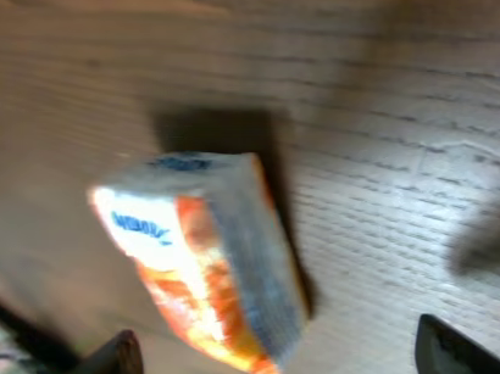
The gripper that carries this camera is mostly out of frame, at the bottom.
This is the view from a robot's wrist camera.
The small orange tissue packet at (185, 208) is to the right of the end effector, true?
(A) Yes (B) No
B
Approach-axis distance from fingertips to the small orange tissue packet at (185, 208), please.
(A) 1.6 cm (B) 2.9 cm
A
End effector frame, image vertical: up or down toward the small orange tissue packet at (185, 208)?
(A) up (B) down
A
